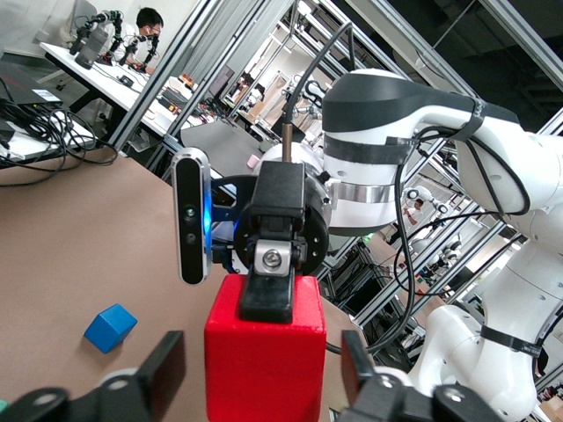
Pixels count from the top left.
left or right to line up w/ the blue block at [114, 323]? left
Please find the distance between the red block at [265, 367] and the gripper's fingertips. (Unit: millimeters) Roughly is fine. Just the number. 29
Along the gripper's forward direction, how far do the fingertips have left to the blue block at [114, 323] in millimeters? Roughly is fine. Just the number. 339
